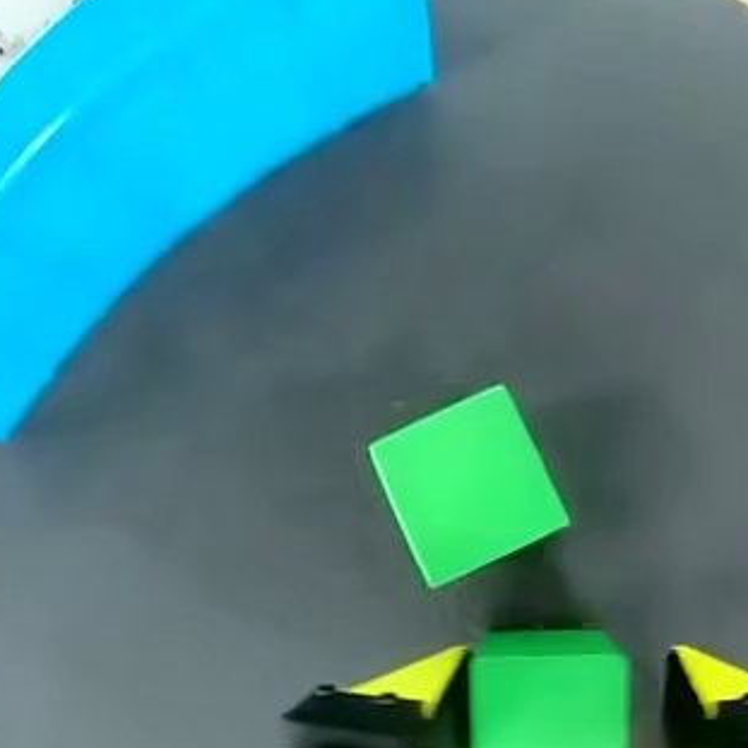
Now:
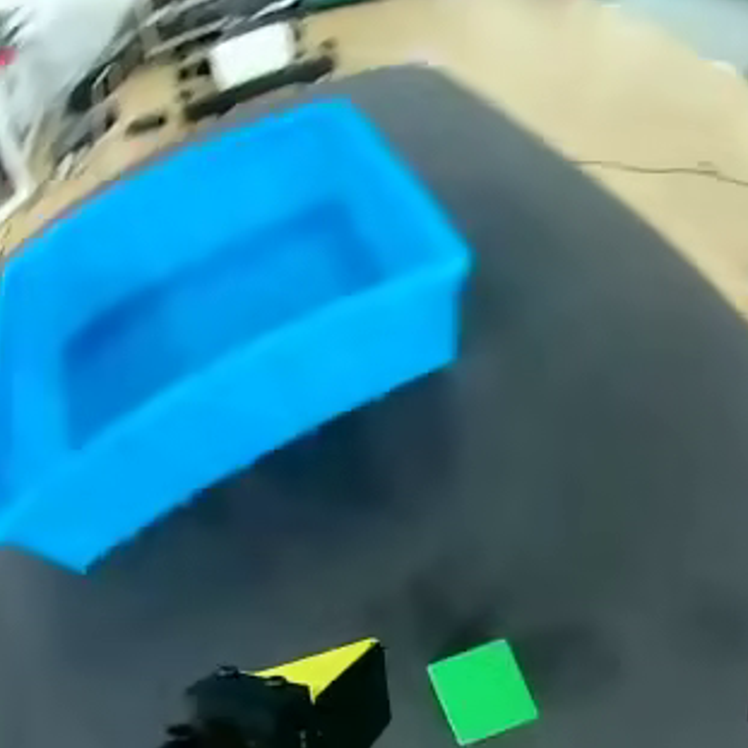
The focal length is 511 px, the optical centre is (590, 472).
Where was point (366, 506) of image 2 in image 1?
[312, 245]
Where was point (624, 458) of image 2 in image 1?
[680, 160]
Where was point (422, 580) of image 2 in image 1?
[384, 327]
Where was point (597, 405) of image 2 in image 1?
[636, 106]
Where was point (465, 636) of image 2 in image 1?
[449, 402]
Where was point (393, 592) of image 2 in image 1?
[341, 351]
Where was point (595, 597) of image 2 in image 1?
[654, 335]
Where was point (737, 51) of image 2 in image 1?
out of view
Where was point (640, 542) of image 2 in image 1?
[716, 261]
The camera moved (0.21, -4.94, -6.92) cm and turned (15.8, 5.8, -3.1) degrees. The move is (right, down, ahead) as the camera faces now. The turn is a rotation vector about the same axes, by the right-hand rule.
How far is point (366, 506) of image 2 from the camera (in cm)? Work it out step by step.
In image 1: (312, 245)
Lens distortion: too large to triangulate
Estimated depth ≈ 19.3 cm
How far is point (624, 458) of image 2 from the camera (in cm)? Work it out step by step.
In image 1: (680, 160)
Lens distortion: too large to triangulate
Estimated depth ≈ 23.0 cm
